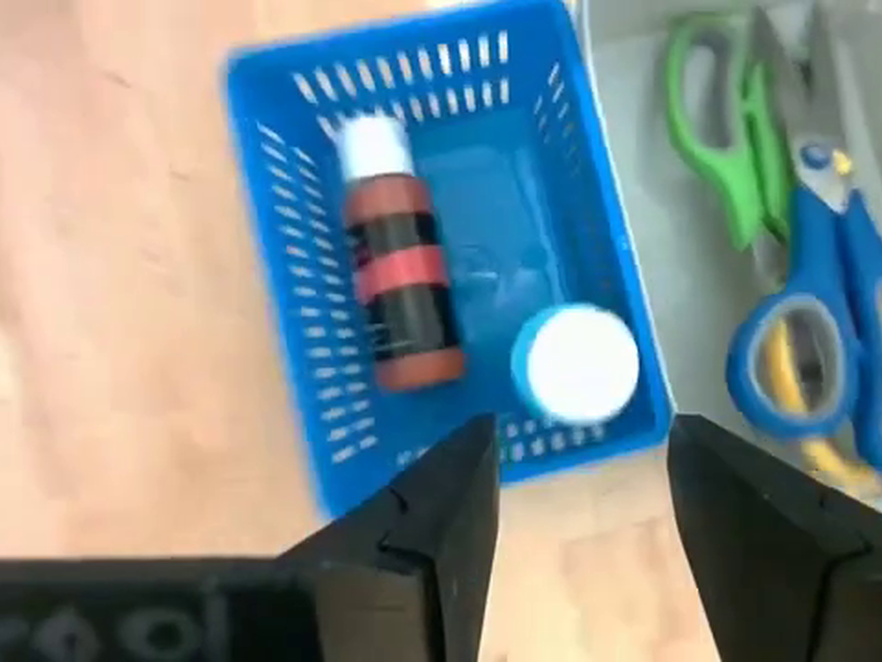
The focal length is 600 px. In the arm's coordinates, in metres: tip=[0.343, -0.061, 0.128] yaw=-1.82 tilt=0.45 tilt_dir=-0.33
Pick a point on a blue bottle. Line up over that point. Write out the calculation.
Blue bottle: pixel (576, 361)
Going straight down, the gripper lands at: (563, 425)
Error right in the image ≈ 0.003 m
Error up in the image ≈ 0.015 m
Image right, in the arm's axes = (cos(yaw), sin(yaw)) = (cos(-1.82), sin(-1.82)) = (-0.247, -0.969)
Image up, in the arm's axes = (-sin(yaw), cos(yaw)) = (0.969, -0.247)
Move = error right * image right + error up * image up = 0.003 * (-0.247, -0.969) + 0.015 * (0.969, -0.247) = (0.014, -0.007) m
Goal = tip + move = (0.343, -0.061) + (0.014, -0.007) = (0.357, -0.068) m
Distance to move = sqrt(0.014^2 + (-0.007)^2) = 0.016 m
Already lined up (within 0.02 m)? 0.016 < 0.02, so yes
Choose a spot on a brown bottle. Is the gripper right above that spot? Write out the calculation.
Brown bottle: pixel (395, 260)
Going straight down, the gripper lands at: (563, 425)
Error right in the image ≈ -0.052 m
Error up in the image ≈ 0.053 m
Image right, in the arm's axes = (cos(yaw), sin(yaw)) = (cos(-1.82), sin(-1.82)) = (-0.247, -0.969)
Image up, in the arm's axes = (-sin(yaw), cos(yaw)) = (0.969, -0.247)
Move = error right * image right + error up * image up = -0.052 * (-0.247, -0.969) + 0.053 * (0.969, -0.247) = (0.064, 0.037) m
Goal = tip + move = (0.343, -0.061) + (0.064, 0.037) = (0.407, -0.024) m
Distance to move = sqrt(0.064^2 + 0.037^2) = 0.074 m
Lined up (within 0.02 m)? 0.074 >= 0.02, so no
